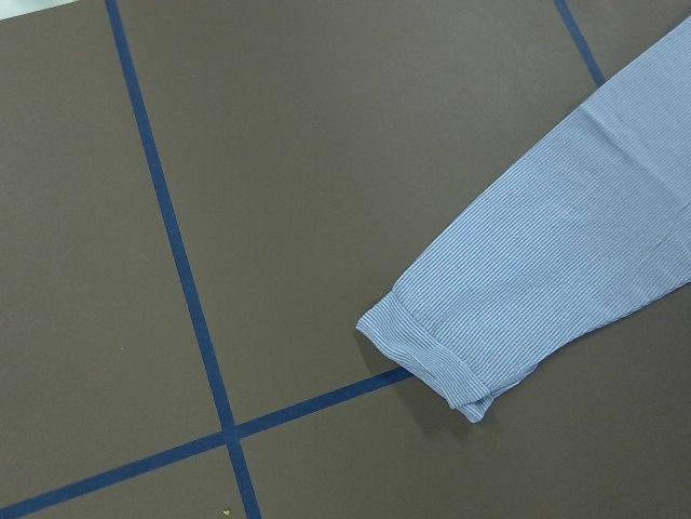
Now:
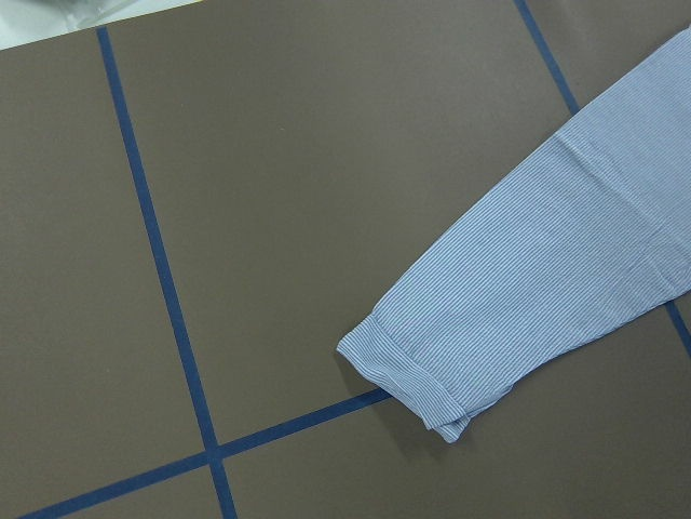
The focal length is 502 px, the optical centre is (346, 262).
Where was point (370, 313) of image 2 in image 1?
[391, 290]
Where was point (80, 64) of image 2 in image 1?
[87, 33]
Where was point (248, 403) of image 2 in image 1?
[266, 383]
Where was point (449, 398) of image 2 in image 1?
[473, 377]
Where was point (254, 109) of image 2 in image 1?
[268, 80]
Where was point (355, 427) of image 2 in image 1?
[376, 407]
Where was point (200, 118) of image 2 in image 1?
[212, 89]
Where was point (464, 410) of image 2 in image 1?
[489, 389]
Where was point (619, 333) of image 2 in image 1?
[646, 311]
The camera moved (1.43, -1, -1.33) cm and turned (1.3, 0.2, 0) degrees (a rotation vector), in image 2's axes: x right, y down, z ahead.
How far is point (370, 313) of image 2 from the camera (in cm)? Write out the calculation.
Match in image 1: (391, 290)
Lens distortion: small
Corrected for the turn = (391, 290) rotated by (-1.3, -0.2, 0) degrees = (389, 301)
Parallax in x = 389 − 370 = 19 px
Pixels from centre = 389 − 346 = 43 px
Depth = (focal length × move right − pixels from centre × move ahead) ÷ parallax = (502 × 1.43 − 43 × (-1.33)) ÷ 19 = (717.86 − (-57.19)) ÷ 19 = 775.05 ÷ 19 = 40.8 cm
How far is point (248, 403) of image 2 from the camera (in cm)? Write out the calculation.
Match in image 1: (266, 383)
Lens distortion: small
Corrected for the turn = (266, 383) rotated by (-1.3, -0.2, 0) degrees = (264, 395)
Parallax in x = 264 − 248 = 16 px
Pixels from centre = 264 − 346 = -82 px
Depth = (focal length × move right − pixels from centre × move ahead) ÷ parallax = (502 × 1.43 − (-82) × (-1.33)) ÷ 16 = (717.86 − 109.06) ÷ 16 = 608.8 ÷ 16 = 38.0 cm
